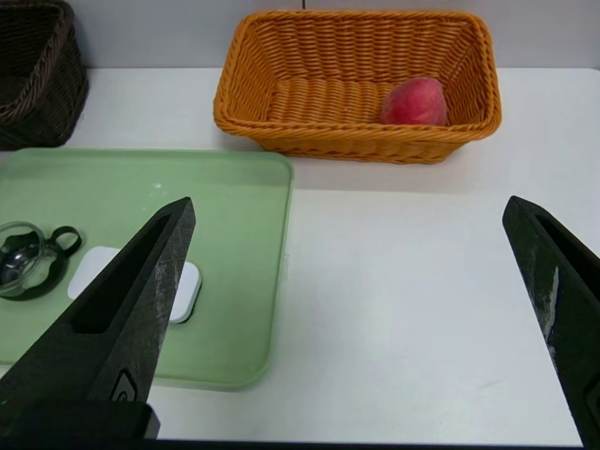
Q1. What's the range from the camera to the point at (x=70, y=52)?
A1. 525 mm

Q2. In terms of distance from the camera, does the point at (x=235, y=170) exceed the point at (x=165, y=67)?
A2. no

Q3. I'm checking: the point at (x=122, y=183) further than 800 mm from the camera?
A3. no

Q4. Which of these is closer to the viewer: the point at (x=454, y=55) or the point at (x=329, y=430)?
A4. the point at (x=329, y=430)

Q5. Find the distance between the point at (x=289, y=182) and the camera.
A5. 479 mm

Q6. how far is it the point at (x=165, y=67) to the point at (x=122, y=183)
A6. 208 mm

Q7. Distance of the point at (x=289, y=182) relative to the point at (x=70, y=52)?
A7. 332 mm

